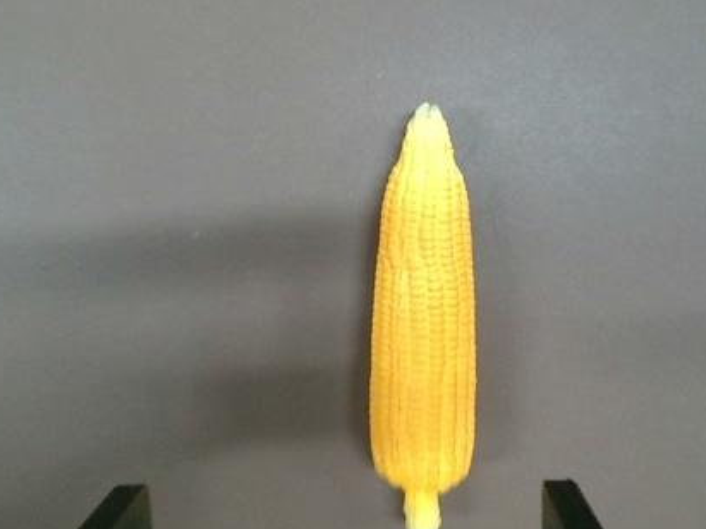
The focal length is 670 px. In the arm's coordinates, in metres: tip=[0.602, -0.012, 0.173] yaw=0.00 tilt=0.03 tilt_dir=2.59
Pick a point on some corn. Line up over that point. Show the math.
Corn: at (425, 289)
Where the gripper would land: (372, 349)
Offset right in the picture ~ 0.024 m
Offset up in the picture ~ 0.029 m
Picture right, in the arm's axes = (cos(yaw), sin(yaw)) = (cos(0.00), sin(0.00)) = (1.000, 0.000)
Picture up, in the arm's axes = (-sin(yaw), cos(yaw)) = (0.000, 1.000)
Move = offset right * picture right + offset up * picture up = 0.024 * (1.000, 0.000) + 0.029 * (0.000, 1.000) = (0.024, 0.029) m
Target = tip + move = (0.602, -0.012) + (0.024, 0.029) = (0.626, 0.017) m
Distance to move = sqrt(0.024**2 + 0.029**2) = 0.038 m
Lined up already (within 0.02 m)? 0.038 >= 0.02, so no
